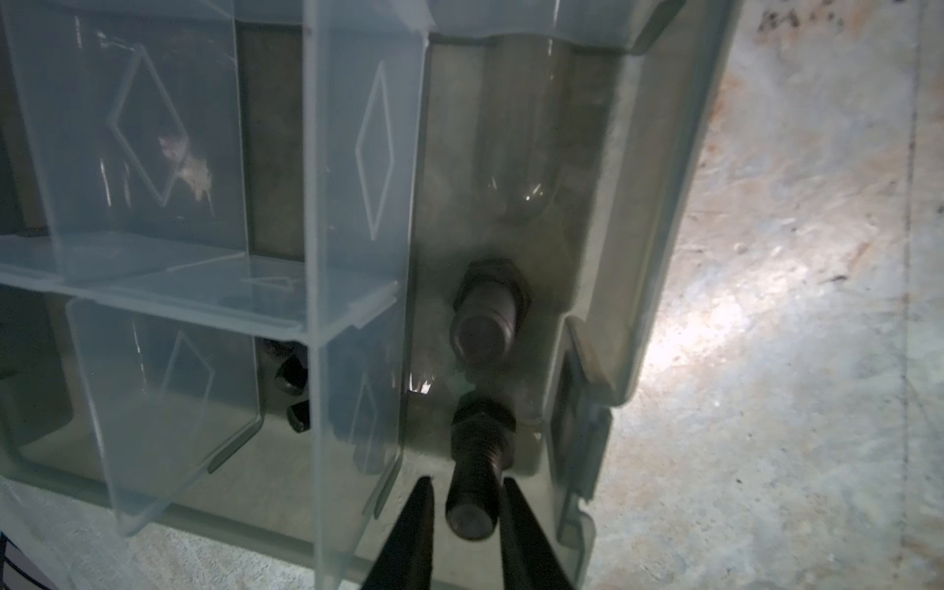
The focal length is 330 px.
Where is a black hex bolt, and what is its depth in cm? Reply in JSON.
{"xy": [483, 421], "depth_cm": 11.7}
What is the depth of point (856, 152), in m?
0.10
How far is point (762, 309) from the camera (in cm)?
11.0
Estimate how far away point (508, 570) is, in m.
0.08
